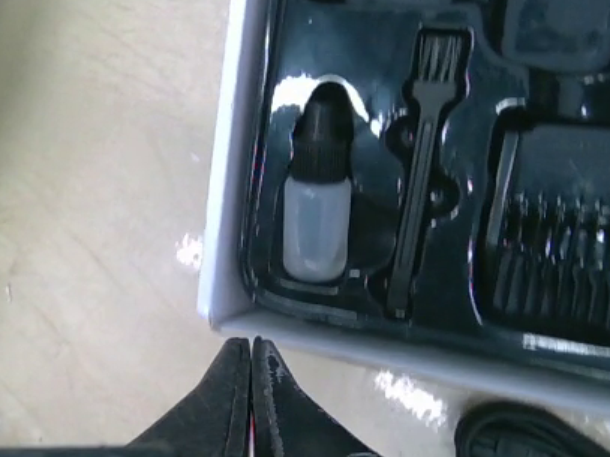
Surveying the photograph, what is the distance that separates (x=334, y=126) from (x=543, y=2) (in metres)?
0.066

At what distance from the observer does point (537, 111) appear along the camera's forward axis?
17.4 centimetres

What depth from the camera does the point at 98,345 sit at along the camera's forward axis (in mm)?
273

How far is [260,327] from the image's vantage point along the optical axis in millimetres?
186

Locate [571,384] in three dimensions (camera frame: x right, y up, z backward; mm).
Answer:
(73, -43, -163)

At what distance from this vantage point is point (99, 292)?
0.892 feet

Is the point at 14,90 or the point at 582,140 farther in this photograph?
the point at 14,90

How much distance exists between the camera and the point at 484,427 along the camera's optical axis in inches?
8.18

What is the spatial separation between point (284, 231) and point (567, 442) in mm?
121

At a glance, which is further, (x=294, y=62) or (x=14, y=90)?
(x=14, y=90)

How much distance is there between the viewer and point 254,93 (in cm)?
18.7

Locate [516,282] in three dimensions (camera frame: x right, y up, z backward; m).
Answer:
(0.060, -0.016, -0.173)

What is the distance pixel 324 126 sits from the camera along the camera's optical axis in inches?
7.27

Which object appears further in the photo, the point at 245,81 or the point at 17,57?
the point at 17,57

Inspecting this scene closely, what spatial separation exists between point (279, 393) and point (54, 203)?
21.6 centimetres

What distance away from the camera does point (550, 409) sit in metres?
0.216

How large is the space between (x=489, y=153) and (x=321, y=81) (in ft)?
0.176

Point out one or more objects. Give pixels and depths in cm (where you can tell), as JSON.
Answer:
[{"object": "thin black cord", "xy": [513, 433]}, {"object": "small bottle", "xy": [310, 219], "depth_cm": 18.6}]
